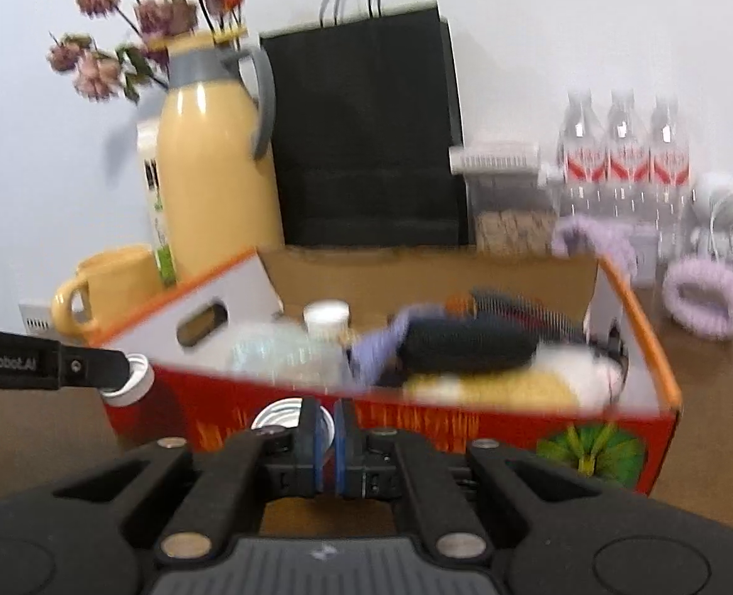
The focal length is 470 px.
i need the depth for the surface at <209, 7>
47.3 cm
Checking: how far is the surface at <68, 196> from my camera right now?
88.6 cm
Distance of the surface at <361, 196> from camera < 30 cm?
Nope
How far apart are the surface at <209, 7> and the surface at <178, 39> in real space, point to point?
8.1 cm
